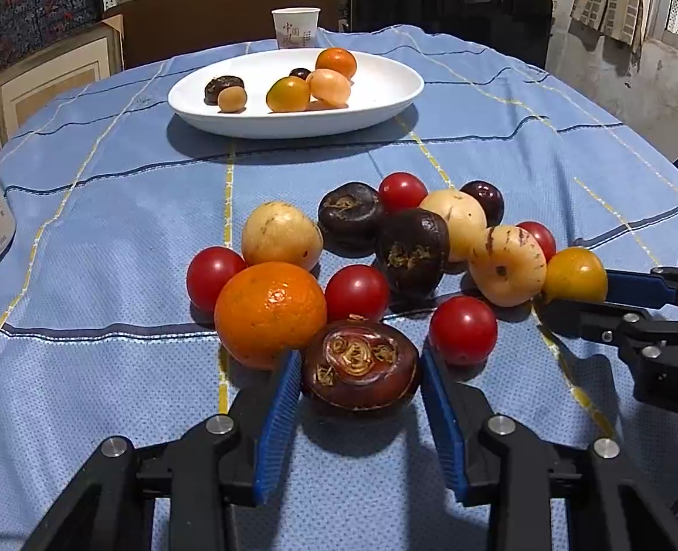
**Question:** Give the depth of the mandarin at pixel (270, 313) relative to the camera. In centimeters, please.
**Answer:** around 12.8 centimeters

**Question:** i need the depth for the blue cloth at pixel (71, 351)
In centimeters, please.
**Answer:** around 14.8 centimeters

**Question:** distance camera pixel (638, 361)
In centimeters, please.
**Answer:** around 9.0 centimeters

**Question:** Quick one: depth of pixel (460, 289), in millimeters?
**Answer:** around 181 millimeters

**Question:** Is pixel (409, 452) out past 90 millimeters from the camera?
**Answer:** yes

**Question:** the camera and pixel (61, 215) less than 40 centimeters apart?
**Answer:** yes

